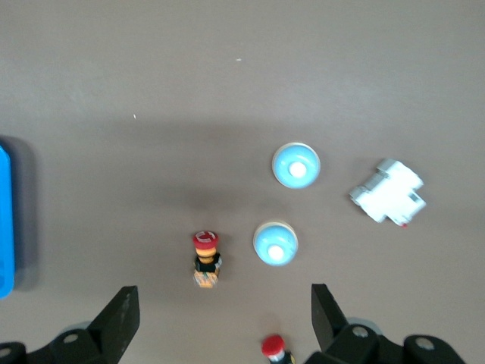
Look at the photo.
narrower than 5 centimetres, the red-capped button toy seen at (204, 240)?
yes

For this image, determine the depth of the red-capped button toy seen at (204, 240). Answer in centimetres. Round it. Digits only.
42

